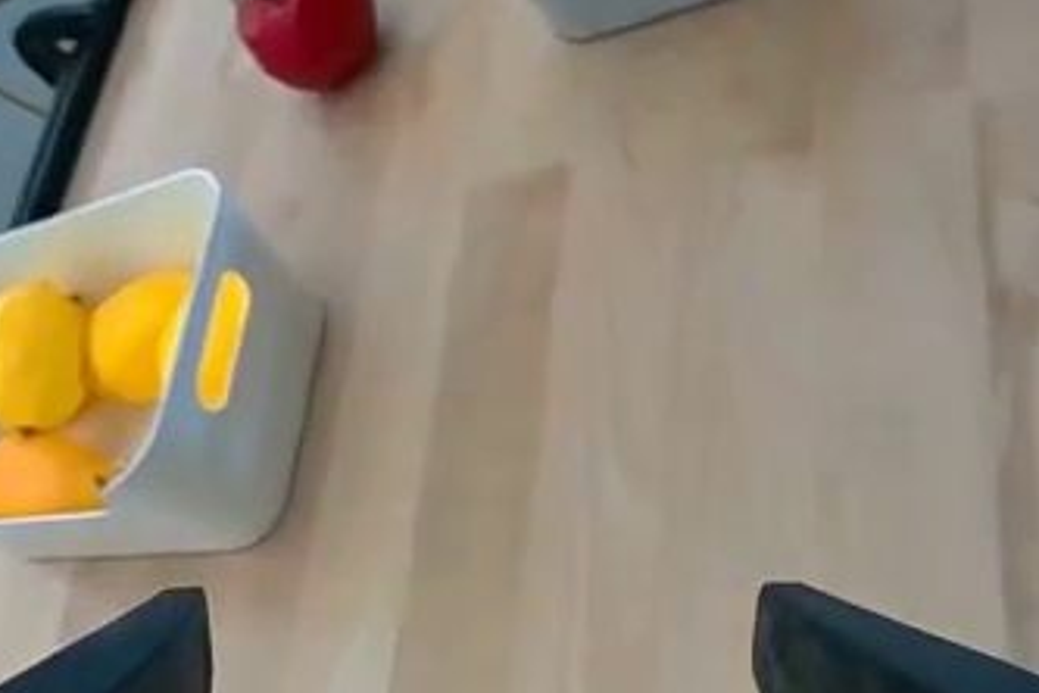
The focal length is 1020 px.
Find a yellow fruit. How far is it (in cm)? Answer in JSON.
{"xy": [26, 354], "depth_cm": 43.8}
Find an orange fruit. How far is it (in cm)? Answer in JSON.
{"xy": [42, 472], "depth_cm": 43.6}
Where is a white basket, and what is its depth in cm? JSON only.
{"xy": [207, 460], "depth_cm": 37.4}
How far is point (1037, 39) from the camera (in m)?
0.316
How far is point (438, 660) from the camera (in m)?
0.346
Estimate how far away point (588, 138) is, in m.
0.404
